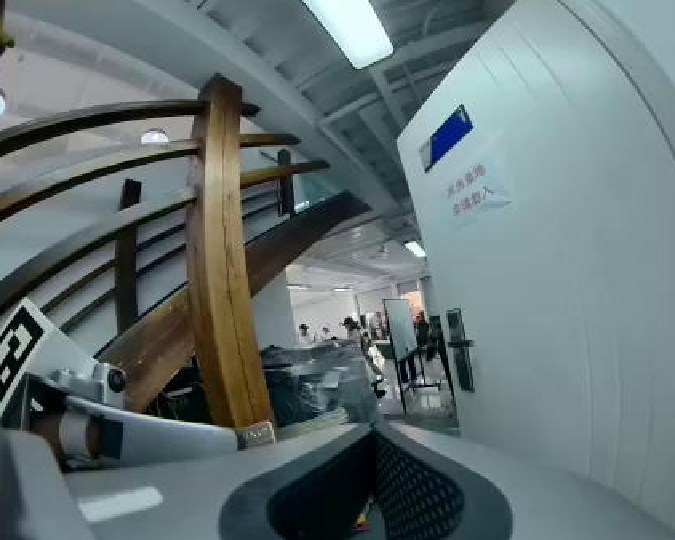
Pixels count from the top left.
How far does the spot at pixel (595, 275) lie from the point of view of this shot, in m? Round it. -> about 0.37 m
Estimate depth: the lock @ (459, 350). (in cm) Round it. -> about 81 cm
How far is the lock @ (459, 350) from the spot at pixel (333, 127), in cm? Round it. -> about 160 cm
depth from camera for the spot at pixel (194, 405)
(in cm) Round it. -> about 96 cm
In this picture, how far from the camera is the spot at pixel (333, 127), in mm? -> about 1599 mm
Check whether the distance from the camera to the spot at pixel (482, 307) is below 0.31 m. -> no
